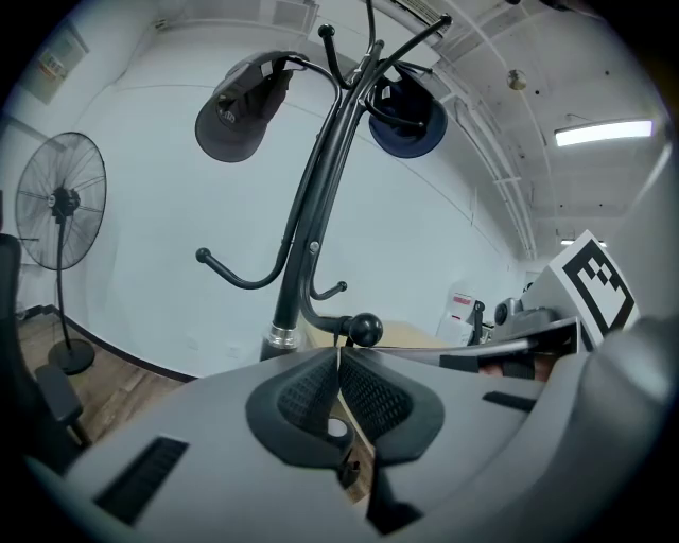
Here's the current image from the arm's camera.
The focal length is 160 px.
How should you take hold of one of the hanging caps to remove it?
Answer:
Pinch the brim gently, then lift it off the hook.
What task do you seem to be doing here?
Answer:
You seem to be hanging caps on a coat rack or taking them off it.
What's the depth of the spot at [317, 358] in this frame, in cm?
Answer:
9.3 centimetres or so.
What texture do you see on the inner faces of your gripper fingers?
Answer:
The inner faces have a dark, cross-hatched grid texture.
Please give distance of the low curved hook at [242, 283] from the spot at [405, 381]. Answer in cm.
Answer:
About 20.9 centimetres.
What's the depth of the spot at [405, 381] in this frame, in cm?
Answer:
It's 6.2 centimetres away.
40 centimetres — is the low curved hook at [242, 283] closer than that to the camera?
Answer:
yes
